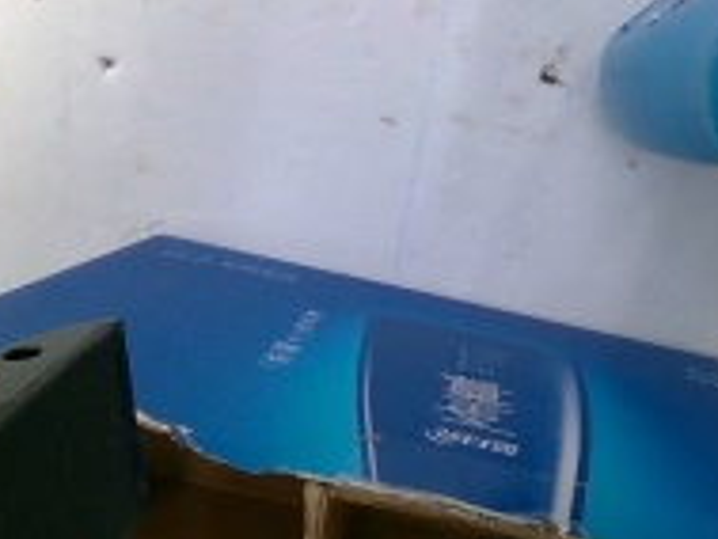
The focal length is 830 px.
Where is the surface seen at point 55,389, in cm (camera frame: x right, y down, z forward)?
(-2.9, 1.2, 8.3)

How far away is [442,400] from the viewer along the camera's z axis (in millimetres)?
201

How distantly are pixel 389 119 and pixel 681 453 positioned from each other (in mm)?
157

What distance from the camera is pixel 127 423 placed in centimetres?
9.9

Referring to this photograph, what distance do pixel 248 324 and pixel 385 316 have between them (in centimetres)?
4.9

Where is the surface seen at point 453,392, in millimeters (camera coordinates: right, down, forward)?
(25, 32, 208)

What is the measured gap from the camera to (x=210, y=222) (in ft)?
1.030

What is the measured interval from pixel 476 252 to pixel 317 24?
9.7 centimetres

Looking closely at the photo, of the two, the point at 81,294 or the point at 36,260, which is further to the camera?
the point at 36,260

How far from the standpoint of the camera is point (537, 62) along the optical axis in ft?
0.937

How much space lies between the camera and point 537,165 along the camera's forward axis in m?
0.292

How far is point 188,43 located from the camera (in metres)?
0.302

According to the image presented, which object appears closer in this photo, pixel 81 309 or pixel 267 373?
pixel 267 373

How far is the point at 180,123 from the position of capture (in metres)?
0.308

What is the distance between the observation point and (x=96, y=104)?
0.311m

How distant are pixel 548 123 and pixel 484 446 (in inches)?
5.81

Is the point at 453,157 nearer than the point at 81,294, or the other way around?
the point at 81,294
